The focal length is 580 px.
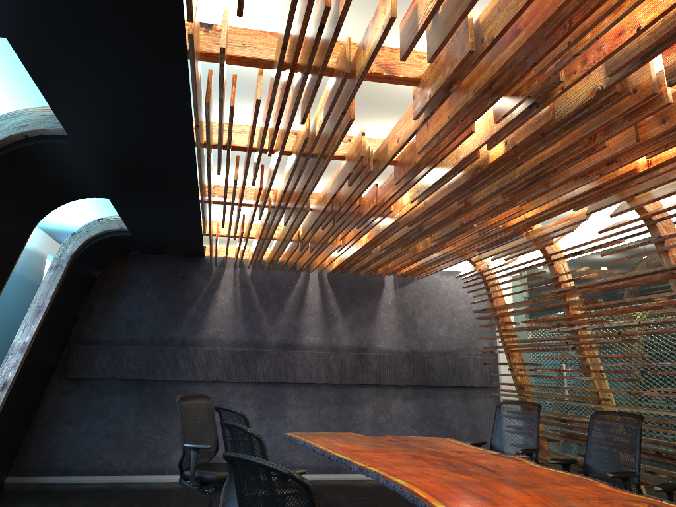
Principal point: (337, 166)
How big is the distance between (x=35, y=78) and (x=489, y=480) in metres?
3.91

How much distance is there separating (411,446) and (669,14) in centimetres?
469

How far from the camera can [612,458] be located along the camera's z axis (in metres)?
4.88

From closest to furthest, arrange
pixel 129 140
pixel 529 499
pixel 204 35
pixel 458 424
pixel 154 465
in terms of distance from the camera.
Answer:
pixel 204 35 < pixel 529 499 < pixel 129 140 < pixel 154 465 < pixel 458 424

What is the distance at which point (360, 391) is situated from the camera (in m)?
8.74

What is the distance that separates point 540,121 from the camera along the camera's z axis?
3.42m

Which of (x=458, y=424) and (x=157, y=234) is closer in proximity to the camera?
(x=157, y=234)

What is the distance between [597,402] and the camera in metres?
6.05

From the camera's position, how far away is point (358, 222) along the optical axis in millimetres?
5821

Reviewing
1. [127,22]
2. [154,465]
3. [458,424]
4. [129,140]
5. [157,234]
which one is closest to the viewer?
[127,22]

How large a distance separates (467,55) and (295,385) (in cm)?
711

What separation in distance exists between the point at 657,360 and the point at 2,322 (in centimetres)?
850

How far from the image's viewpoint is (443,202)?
5053mm

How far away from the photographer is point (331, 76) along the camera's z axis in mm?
3292

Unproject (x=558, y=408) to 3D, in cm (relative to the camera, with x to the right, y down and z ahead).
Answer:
(307, 337, 807)

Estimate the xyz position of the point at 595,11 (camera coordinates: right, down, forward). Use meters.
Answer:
(1.07, -0.64, 2.40)

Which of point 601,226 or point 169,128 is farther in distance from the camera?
point 601,226

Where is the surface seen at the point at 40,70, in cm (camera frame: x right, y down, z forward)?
(-163, -53, 318)

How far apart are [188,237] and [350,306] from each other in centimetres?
305

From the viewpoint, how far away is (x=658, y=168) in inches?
161

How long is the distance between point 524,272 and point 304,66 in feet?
24.6

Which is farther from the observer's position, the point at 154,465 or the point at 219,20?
the point at 154,465

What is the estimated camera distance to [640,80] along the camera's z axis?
123 inches
